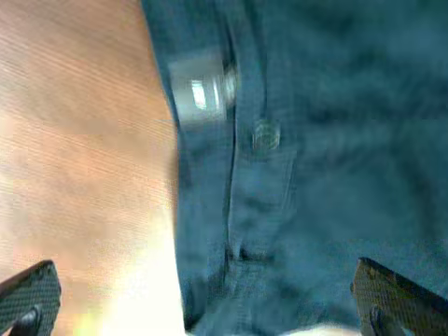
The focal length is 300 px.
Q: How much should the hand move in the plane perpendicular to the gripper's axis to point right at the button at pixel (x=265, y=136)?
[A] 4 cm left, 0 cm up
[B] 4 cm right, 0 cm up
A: B
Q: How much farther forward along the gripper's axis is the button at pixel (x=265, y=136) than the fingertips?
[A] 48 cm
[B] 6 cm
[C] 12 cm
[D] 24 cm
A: C
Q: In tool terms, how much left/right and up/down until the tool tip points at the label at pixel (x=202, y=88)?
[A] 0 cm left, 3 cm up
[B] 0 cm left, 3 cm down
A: A
